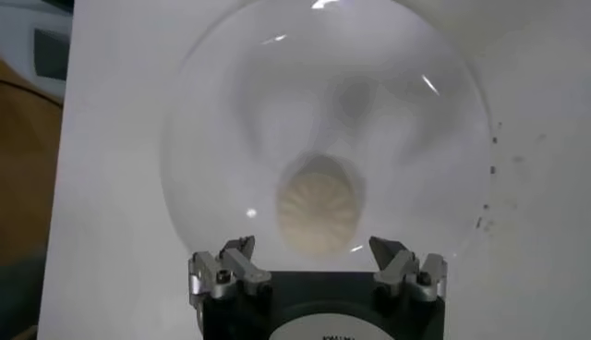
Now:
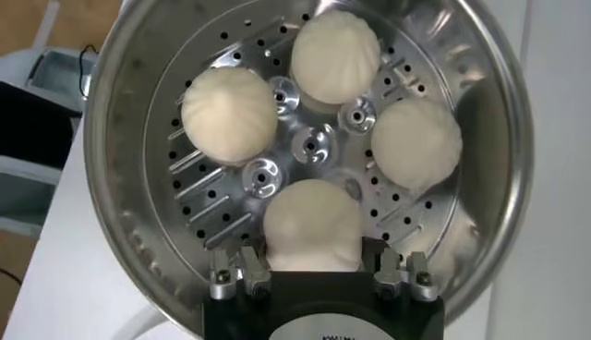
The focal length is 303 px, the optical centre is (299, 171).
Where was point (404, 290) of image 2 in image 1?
on the gripper
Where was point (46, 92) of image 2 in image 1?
out of view
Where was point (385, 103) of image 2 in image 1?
out of view
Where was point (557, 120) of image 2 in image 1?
out of view
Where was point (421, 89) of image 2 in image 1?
out of view
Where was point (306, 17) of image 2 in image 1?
out of view
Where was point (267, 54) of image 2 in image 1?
out of view
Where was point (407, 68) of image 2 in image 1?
out of view
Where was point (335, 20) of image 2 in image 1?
out of view
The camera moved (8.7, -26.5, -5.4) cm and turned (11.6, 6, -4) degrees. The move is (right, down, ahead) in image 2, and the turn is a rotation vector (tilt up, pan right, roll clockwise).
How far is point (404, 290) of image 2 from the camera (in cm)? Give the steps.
In image 1: it moves with the camera, so can't triangulate
Depth by eye ≈ 14.8 cm
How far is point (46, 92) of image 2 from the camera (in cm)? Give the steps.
In image 1: out of view, so can't triangulate
Depth by eye ≈ 85.6 cm
